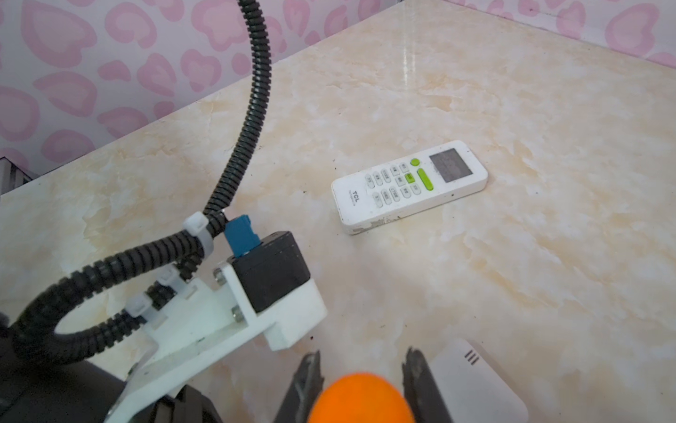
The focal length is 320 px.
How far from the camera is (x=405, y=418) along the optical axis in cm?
6.8

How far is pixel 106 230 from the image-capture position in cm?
34.5

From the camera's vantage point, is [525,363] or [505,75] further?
[505,75]

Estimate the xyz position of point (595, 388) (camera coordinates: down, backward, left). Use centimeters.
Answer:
(9.9, -18.5, -15.4)

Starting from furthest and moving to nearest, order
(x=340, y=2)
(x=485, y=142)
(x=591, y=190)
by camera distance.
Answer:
(x=340, y=2)
(x=485, y=142)
(x=591, y=190)

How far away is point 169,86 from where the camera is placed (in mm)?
523

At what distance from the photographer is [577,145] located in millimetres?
294

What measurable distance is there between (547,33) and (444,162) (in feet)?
1.003

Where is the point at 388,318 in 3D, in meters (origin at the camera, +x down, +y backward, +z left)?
(0.073, -0.234, -0.038)

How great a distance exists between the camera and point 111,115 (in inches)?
19.88

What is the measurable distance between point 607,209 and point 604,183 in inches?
1.13

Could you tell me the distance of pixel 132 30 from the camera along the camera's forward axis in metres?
0.459

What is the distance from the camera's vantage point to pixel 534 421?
0.600 feet

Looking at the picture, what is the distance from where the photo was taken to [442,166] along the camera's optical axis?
29.3cm

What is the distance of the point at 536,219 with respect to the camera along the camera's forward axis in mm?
257

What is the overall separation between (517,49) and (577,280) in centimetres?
32.8

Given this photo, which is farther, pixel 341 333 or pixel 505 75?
pixel 505 75

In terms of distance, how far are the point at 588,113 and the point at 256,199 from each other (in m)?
0.363

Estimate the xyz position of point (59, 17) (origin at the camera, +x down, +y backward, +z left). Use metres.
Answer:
(-0.232, -0.414, 0.352)

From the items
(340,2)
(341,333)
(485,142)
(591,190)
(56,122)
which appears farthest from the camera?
(340,2)

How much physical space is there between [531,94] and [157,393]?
1.371 ft

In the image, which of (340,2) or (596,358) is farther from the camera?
(340,2)

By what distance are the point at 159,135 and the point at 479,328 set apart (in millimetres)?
434
